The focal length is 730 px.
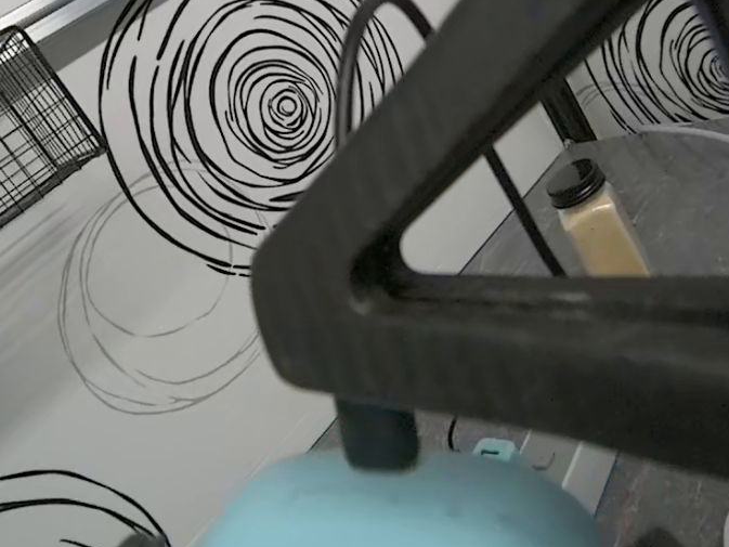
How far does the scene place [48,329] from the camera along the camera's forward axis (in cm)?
61.9

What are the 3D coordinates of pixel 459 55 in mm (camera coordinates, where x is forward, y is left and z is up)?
(66, -9, 19)

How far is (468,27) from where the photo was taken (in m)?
0.065

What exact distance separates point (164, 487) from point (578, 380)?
25.53 inches

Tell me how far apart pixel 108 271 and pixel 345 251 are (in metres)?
0.601

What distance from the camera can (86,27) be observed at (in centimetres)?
61.6

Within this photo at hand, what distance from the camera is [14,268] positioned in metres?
0.604

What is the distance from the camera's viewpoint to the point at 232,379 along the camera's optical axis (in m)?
0.698

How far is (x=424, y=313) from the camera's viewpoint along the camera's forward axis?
79 millimetres

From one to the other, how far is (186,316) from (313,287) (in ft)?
2.007

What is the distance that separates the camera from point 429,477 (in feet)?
0.294

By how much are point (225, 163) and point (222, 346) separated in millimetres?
158

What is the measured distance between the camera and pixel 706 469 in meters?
0.066

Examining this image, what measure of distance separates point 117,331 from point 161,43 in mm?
241

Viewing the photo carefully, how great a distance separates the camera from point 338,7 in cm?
74.1

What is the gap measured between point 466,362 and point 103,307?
0.609m

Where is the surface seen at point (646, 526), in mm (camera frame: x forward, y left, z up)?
(413, -152, -123)

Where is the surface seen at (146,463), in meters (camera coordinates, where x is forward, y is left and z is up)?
(0.662, 0.183, -0.143)
